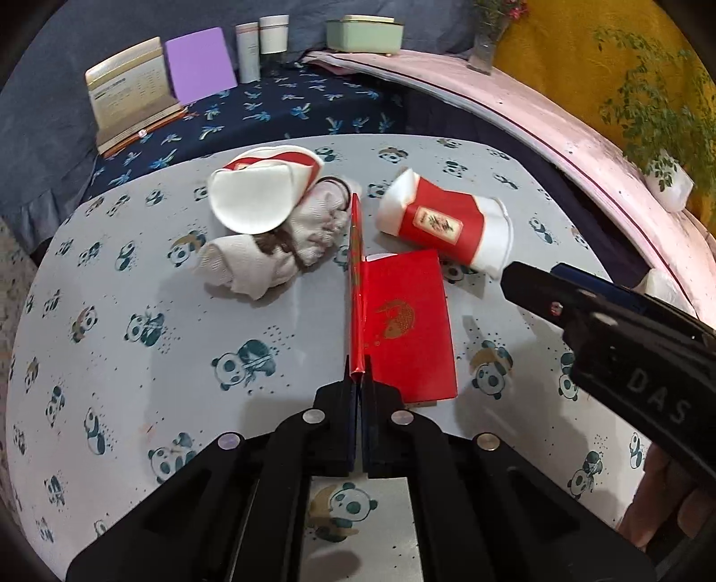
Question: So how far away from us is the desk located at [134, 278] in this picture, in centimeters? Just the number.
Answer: 16.4

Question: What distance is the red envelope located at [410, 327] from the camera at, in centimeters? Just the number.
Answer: 13.5

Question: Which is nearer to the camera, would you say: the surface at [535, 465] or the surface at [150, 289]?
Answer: surface at [535, 465]

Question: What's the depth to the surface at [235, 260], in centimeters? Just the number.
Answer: 13.0

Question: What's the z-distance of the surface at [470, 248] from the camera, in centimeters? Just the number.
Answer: 15.4

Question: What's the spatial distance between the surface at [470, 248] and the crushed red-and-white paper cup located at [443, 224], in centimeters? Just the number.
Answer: 2.2

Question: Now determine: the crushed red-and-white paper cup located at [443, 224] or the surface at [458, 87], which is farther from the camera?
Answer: surface at [458, 87]

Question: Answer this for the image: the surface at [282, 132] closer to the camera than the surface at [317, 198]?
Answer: no

